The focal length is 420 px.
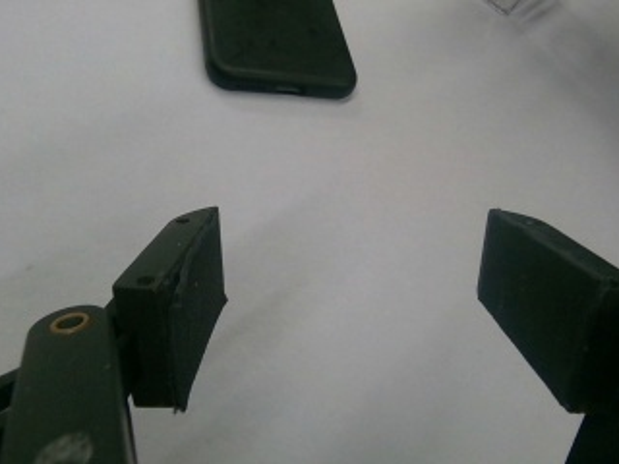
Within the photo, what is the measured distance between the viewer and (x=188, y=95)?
192mm

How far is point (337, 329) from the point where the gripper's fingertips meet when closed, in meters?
0.06

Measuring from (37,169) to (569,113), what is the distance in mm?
315

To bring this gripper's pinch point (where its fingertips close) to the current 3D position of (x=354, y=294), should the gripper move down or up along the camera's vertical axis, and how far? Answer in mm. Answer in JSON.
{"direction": "down", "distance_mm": 24}

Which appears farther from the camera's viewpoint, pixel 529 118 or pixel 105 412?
pixel 529 118

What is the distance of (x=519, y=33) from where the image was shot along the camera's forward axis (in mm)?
315

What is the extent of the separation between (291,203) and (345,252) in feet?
0.10

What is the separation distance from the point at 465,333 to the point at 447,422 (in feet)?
0.13

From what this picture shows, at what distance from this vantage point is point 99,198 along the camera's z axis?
157 millimetres

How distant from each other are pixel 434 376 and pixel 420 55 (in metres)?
0.20

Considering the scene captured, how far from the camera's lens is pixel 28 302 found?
5.29 inches

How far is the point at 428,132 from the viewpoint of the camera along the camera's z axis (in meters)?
0.23

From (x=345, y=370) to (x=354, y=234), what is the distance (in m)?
0.06

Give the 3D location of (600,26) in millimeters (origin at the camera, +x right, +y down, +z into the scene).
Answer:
(255, -180, 364)

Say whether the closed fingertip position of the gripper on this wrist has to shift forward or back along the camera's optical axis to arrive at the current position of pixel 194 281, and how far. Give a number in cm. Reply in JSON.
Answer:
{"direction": "back", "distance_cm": 2.8}

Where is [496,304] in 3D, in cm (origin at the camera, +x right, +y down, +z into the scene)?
(4.4, 1.7, 9.9)

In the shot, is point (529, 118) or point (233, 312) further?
point (529, 118)

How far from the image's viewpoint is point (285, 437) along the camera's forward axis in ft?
0.46

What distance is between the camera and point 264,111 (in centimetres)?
20.1

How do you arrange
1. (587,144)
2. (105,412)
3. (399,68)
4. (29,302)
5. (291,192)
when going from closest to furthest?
1. (105,412)
2. (29,302)
3. (291,192)
4. (399,68)
5. (587,144)

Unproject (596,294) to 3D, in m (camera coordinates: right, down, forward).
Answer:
(0.048, 0.010, 0.069)

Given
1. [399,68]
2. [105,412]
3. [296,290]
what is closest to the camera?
[105,412]

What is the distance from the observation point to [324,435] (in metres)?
0.14

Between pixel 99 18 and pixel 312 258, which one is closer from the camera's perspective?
pixel 312 258

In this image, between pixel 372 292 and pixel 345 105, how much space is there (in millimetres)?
103

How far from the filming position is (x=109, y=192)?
0.16 m

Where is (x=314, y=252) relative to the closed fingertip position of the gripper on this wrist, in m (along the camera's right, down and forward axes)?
(-0.008, 0.006, 0.064)
